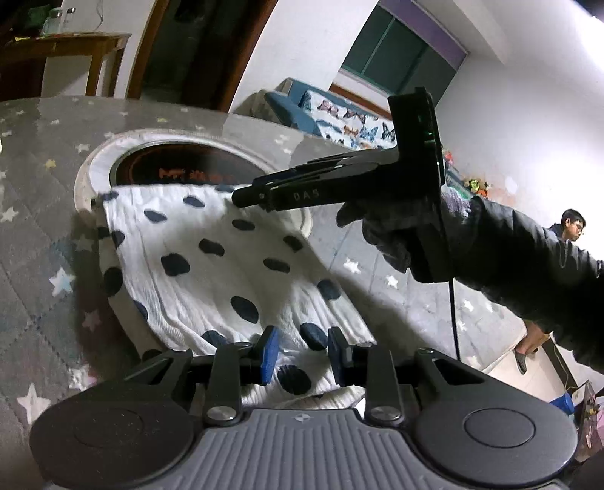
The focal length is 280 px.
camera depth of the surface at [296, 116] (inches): 58.8
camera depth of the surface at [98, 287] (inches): 6.4
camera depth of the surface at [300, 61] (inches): 72.8
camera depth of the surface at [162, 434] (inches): 1.9
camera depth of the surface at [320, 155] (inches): 23.3
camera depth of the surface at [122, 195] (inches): 7.7
